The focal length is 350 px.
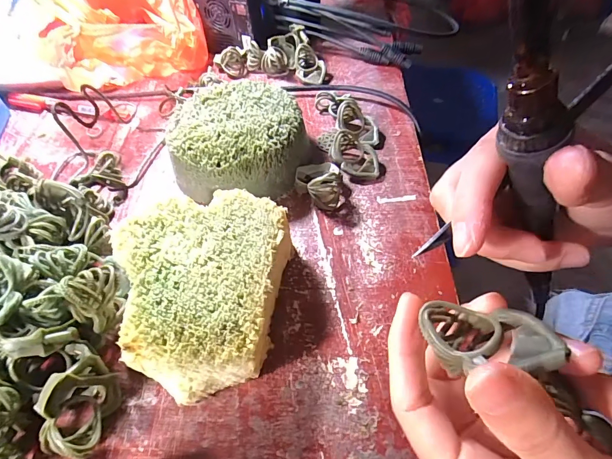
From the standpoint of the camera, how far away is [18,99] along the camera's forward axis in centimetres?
35.8

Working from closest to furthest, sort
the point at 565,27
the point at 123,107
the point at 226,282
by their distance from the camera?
the point at 226,282 → the point at 123,107 → the point at 565,27

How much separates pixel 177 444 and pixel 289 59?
1.159ft

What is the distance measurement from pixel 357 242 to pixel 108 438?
17.9cm

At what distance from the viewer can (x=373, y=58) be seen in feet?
1.228

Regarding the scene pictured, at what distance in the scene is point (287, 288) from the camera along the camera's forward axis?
22.7 centimetres

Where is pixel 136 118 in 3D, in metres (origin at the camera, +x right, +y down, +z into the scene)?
(-0.164, -0.108, 0.343)

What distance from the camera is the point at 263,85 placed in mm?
287

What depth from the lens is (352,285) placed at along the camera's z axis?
22.5cm

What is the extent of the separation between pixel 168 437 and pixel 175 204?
0.128 m

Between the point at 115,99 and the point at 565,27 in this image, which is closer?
the point at 115,99

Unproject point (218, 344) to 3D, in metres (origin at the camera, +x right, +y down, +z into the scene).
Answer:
(-0.041, 0.054, 0.167)

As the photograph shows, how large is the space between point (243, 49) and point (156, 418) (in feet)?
1.180

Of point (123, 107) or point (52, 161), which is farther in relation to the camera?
point (123, 107)

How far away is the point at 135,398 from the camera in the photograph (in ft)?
0.629

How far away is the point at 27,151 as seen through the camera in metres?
0.326

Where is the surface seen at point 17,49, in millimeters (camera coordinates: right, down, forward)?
(-303, -190, 373)

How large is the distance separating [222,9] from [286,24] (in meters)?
0.070

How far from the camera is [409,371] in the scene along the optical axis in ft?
0.451

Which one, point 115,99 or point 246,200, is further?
point 115,99

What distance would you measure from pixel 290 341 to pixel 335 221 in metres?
0.092

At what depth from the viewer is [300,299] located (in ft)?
0.727

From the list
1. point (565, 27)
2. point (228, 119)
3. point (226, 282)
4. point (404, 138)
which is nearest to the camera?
point (226, 282)
